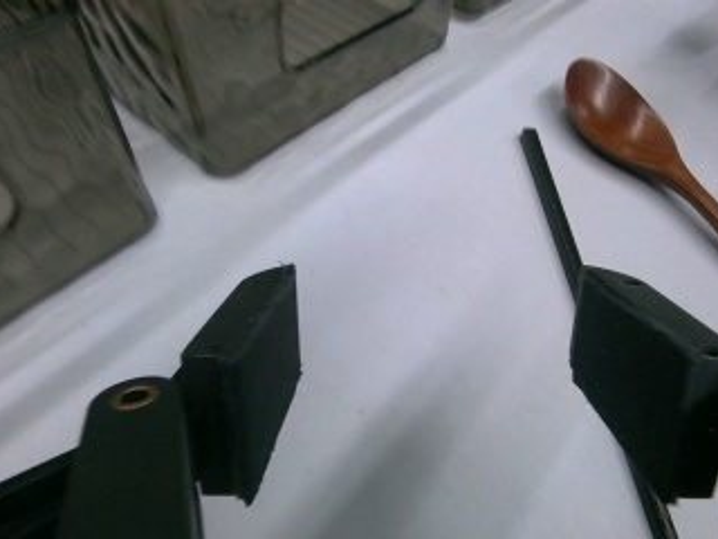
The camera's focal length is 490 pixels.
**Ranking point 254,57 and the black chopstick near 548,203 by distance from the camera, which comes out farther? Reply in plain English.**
The black chopstick near 548,203 is the more distant one.

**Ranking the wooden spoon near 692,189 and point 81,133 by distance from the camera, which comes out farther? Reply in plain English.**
The wooden spoon near 692,189 is the more distant one.

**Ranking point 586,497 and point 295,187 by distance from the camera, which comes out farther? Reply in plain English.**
Point 295,187 is the more distant one.

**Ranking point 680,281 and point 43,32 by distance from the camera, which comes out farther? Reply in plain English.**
Point 680,281 is the more distant one.

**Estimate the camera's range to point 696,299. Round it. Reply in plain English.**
About 7 in.

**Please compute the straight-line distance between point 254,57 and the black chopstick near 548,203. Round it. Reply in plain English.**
My estimate is 5 in.

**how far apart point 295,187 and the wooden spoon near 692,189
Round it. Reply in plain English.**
Just about 6 in.

